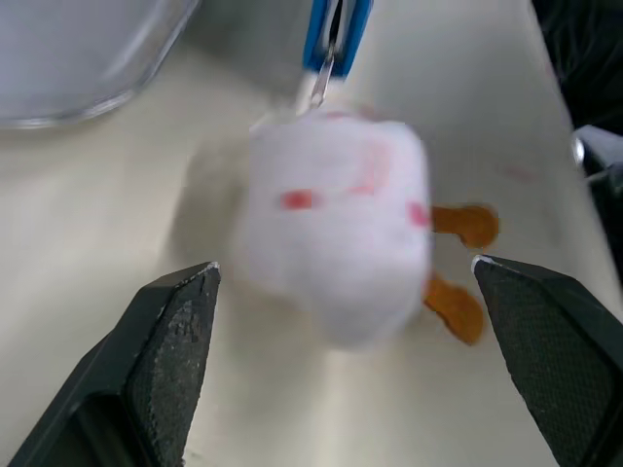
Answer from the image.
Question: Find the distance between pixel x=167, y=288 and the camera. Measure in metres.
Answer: ~0.075 m

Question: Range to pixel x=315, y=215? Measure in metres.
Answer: ~0.099 m

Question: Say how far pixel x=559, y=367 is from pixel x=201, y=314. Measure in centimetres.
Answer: ~7.3 cm

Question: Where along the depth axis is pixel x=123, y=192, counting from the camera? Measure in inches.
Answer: ~5.7 in

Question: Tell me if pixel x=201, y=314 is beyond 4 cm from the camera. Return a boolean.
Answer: true

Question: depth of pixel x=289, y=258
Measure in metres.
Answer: ~0.100 m

